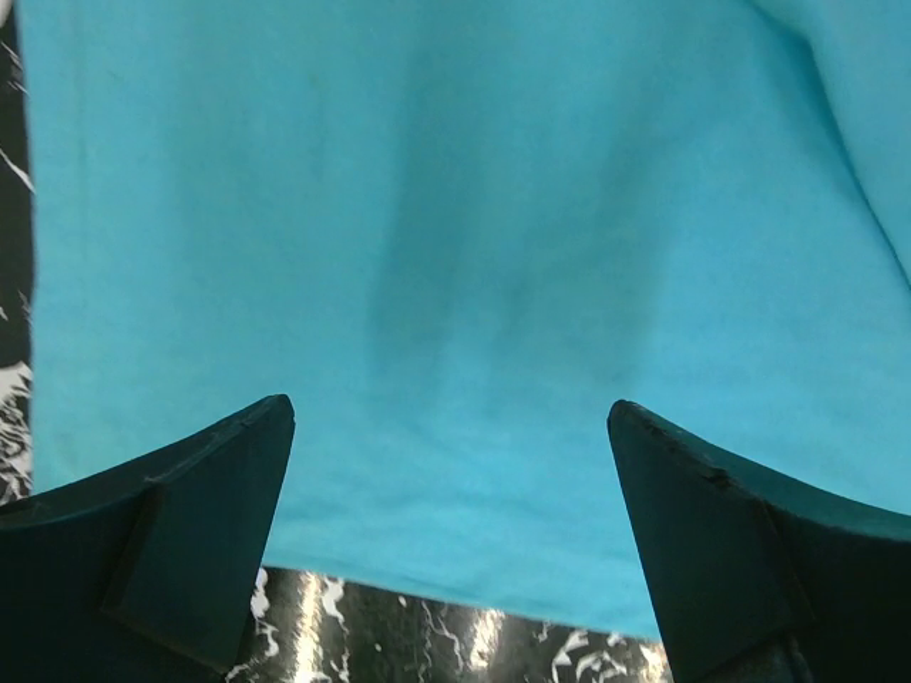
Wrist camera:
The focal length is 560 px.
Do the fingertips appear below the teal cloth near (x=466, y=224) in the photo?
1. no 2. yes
2. yes
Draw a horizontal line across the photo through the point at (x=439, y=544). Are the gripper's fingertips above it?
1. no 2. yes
2. yes
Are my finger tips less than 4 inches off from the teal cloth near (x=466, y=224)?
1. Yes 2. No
1. Yes
